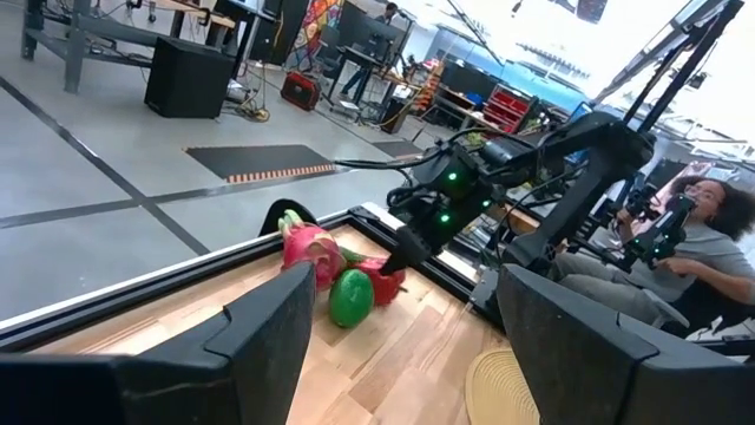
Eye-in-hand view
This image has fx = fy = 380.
How far is the fruit at (352, 296) beyond where the jaws currently end, along the gripper axis in centimeters? Round it. approximately 37 centimeters
Based on the hand-eye camera, up or down to aim at the fruit at (352, 296)? down
What's the horizontal offset of the fruit at (352, 296) from the tool tip in this view in centimeters? Round it. left 5 centimeters
